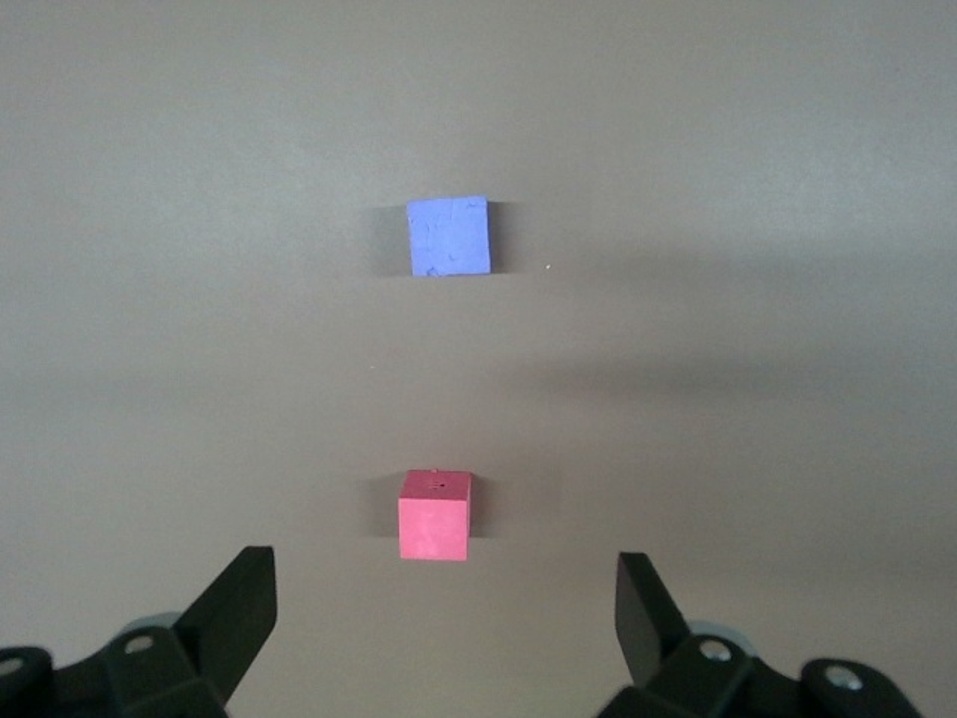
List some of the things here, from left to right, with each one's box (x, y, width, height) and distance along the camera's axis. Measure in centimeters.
1. pink cube: [398, 470, 75, 91], 50.3 cm
2. blue cube: [407, 196, 83, 81], 45.2 cm

